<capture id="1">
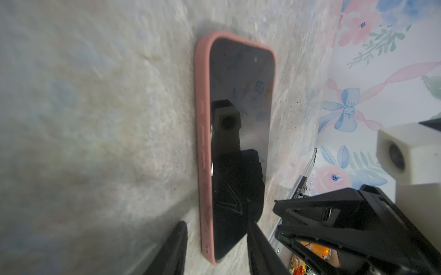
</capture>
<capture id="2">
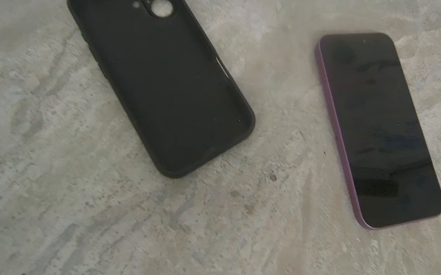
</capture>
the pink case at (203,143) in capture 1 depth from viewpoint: 0.089 meters
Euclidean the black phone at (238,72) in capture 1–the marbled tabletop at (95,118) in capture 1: 0.075 meters
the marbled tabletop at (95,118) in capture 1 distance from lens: 0.053 meters
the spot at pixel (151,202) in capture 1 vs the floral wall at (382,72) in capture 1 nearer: the spot at pixel (151,202) in capture 1
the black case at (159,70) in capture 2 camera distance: 0.221 meters
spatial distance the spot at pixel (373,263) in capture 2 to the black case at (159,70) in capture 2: 0.195 meters
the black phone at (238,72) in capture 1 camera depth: 0.092 meters
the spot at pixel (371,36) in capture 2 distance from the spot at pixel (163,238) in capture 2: 0.219 meters
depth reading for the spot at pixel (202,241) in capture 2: 0.192 meters
